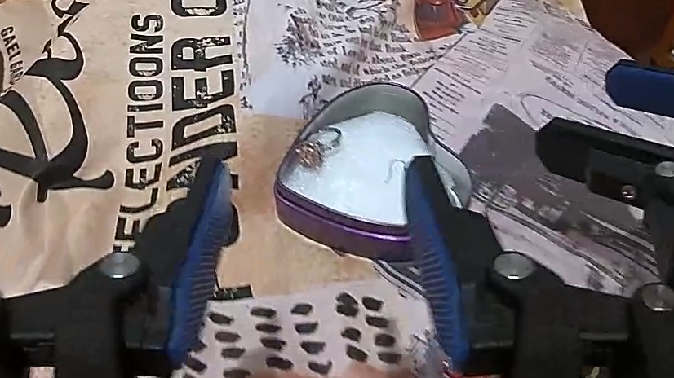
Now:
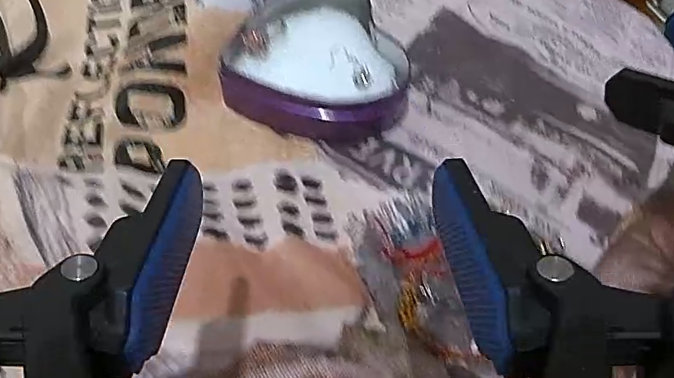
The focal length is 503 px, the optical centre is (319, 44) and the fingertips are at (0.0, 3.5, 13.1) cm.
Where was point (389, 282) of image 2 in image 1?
out of view
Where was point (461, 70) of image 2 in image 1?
[516, 174]
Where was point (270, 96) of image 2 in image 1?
[329, 217]
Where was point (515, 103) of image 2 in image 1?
[569, 207]
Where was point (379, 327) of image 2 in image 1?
out of view
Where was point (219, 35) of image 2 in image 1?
[270, 145]
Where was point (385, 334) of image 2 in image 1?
out of view
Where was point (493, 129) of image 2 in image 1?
[550, 238]
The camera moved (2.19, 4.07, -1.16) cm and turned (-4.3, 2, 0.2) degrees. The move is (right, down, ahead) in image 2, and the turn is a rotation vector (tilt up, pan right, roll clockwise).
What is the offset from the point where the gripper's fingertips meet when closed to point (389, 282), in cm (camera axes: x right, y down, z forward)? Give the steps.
Match in image 1: out of view, so can't triangulate
Depth: about 20.1 cm
Right of the camera: about 3.1 cm
Down from the camera: about 10.4 cm
From the fingertips = (right, down, depth) - fingertips = (3.1, 10.4, 20.1) - (0.0, 3.5, 13.1) = (3.1, 6.9, 7.0) cm
Is that point where the fingertips would close? no
